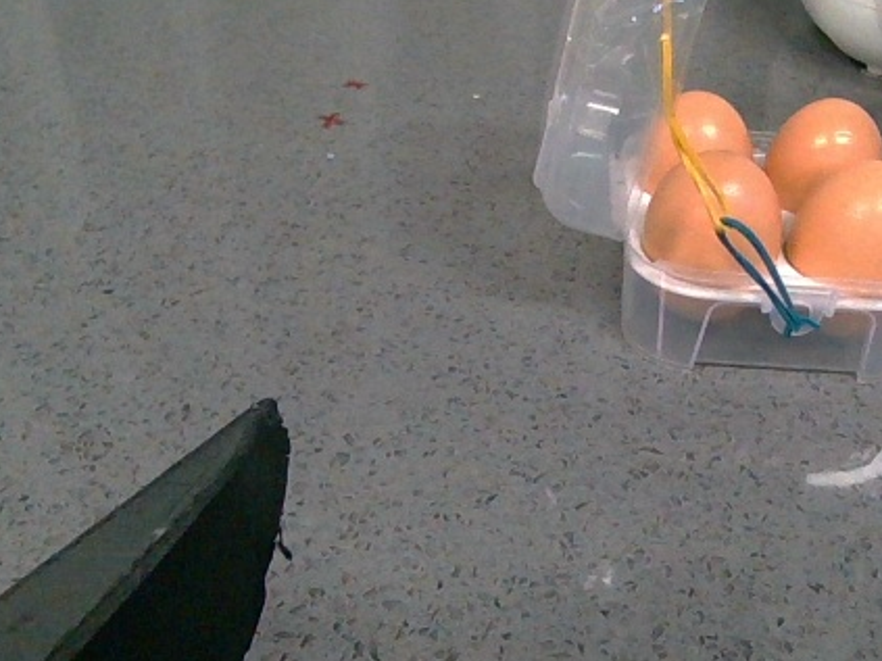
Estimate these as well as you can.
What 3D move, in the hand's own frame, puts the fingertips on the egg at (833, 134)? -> right by 8.8 centimetres / down by 3.7 centimetres / forward by 19.1 centimetres
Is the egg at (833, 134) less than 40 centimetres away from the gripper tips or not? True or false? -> true
